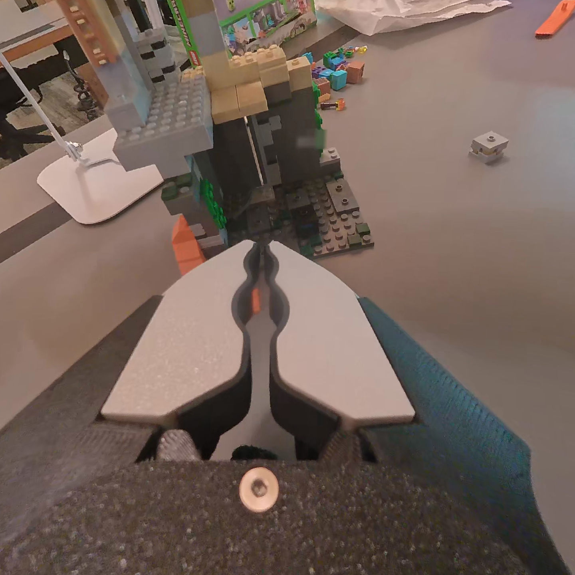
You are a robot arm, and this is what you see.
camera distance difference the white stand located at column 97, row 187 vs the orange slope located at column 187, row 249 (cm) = 9.8
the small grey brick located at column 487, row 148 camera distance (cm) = 23.5
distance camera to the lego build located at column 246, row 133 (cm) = 21.7
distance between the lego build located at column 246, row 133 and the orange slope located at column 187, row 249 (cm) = 9.2
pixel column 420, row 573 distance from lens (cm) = 4.5
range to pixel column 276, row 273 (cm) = 10.5
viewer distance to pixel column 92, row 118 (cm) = 207.0
